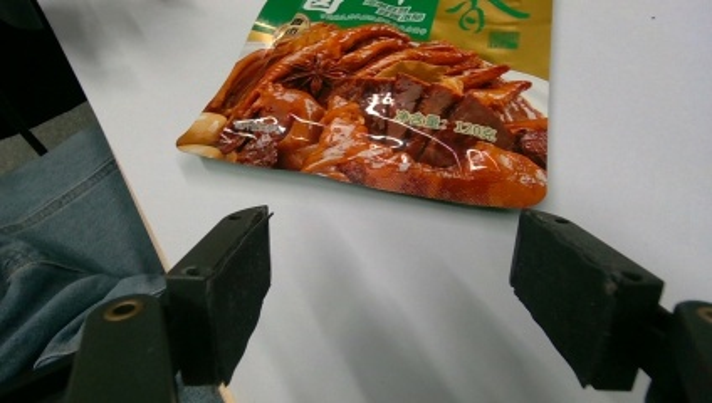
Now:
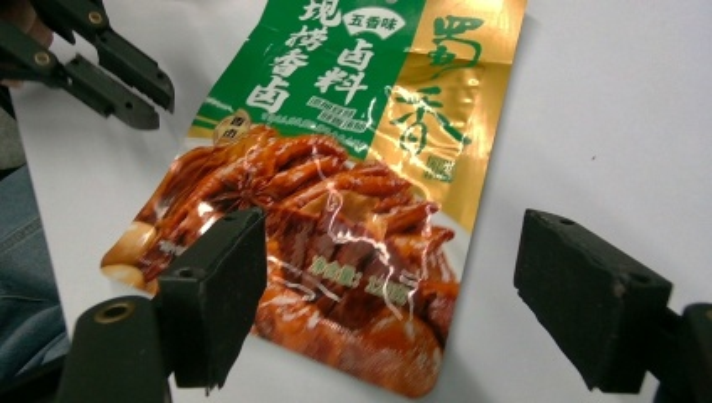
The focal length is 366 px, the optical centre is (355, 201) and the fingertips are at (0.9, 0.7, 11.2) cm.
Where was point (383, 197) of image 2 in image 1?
[453, 65]
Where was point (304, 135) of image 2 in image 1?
[366, 24]
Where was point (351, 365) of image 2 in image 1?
[452, 195]
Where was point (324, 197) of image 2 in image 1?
[397, 65]
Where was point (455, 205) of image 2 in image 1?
[527, 64]
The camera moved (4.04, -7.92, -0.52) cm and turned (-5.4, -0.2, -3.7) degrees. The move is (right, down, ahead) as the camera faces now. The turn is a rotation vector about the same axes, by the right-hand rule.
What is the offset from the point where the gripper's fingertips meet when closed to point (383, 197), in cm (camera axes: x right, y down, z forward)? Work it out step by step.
In image 1: (453, 65)
Lens distortion: small
Without the rotation = (453, 65) rotated by (5.4, 0.2, 3.7) degrees = (468, 31)
Disparity in y = 31 - 197 = -166 px
Pixels from centre = 31 - 201 = -170 px
Depth = (focal length · move down - pixels from centre · move ahead) / disparity = (366 · (-7.92) - (-170) · (-0.52)) / (-166) = (-2898.72 - 88.4) / (-166) = -2987.12 / (-166) = 18.0 cm
Right of the camera = (x - centre x) · depth / focal length = (383 - 355) · 18.0 / 366 = 1.4 cm
Down from the camera = (y - centre y) · depth / focal length = (197 - 201) · 18.0 / 366 = -0.2 cm
From the fingertips = (right, down, depth) - fingertips = (1.4, -0.2, 18.0) - (0.9, 0.7, 11.2) = (0.5, -0.9, 6.8) cm
Between the fingers? no
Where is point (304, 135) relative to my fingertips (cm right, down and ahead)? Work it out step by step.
In image 1: (366, 24)
Lens distortion: small
Without the rotation = (366, 24) rotated by (5.4, 0.2, 3.7) degrees = (381, -20)
Disparity in y = -20 - 135 = -155 px
Pixels from centre = -20 - 201 = -221 px
Depth = (focal length · move down - pixels from centre · move ahead) / disparity = (366 · (-7.92) - (-221) · (-0.52)) / (-155) = (-2898.72 - 114.92) / (-155) = -3013.64 / (-155) = 19.4 cm
Right of the camera = (x - centre x) · depth / focal length = (304 - 355) · 19.4 / 366 = -2.7 cm
Down from the camera = (y - centre y) · depth / focal length = (135 - 201) · 19.4 / 366 = -3.5 cm
From the fingertips = (right, down, depth) - fingertips = (-2.7, -3.5, 19.4) - (0.9, 0.7, 11.2) = (-3.6, -4.2, 8.2) cm
Between the fingers? no
